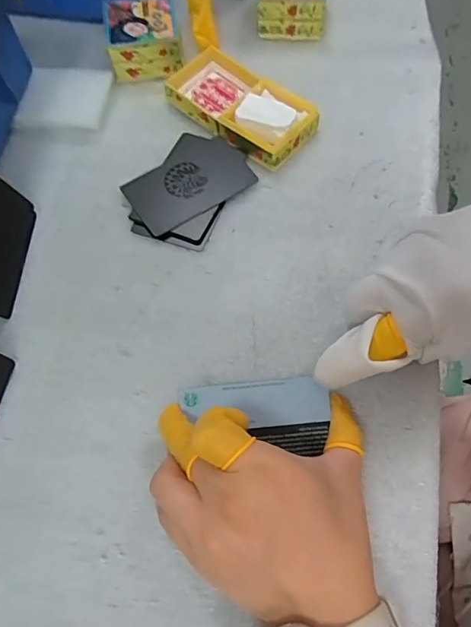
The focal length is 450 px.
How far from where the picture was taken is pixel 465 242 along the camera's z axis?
8.68 inches

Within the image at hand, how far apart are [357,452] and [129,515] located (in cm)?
12.8

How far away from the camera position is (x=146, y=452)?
0.821 ft

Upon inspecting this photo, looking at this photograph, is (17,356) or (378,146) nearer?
(17,356)

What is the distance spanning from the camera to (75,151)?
36.9 centimetres

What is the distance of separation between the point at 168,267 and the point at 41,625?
0.219m

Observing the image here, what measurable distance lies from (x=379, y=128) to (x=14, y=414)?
0.321 m

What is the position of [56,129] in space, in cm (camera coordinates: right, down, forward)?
(-13.1, -13.0, 37.7)

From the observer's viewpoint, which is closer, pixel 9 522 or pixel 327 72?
pixel 9 522

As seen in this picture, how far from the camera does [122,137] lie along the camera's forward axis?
374mm

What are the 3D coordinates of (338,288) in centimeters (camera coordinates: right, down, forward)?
(6.8, -1.3, 29.2)

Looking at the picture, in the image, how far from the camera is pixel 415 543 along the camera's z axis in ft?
0.706

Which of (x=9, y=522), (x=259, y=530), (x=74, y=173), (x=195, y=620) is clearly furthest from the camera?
(x=74, y=173)

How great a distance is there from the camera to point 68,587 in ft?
0.712

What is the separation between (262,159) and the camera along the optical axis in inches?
13.71

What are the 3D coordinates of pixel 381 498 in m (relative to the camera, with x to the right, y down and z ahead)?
(0.081, 0.104, 0.228)

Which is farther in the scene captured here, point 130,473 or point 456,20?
point 456,20

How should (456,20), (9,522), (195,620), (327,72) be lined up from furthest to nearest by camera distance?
(456,20)
(327,72)
(9,522)
(195,620)

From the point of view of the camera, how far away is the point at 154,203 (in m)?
0.337

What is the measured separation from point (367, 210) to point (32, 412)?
0.255 meters

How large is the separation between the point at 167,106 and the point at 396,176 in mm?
183

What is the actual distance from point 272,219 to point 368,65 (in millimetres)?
166

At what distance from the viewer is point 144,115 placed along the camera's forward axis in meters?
0.386
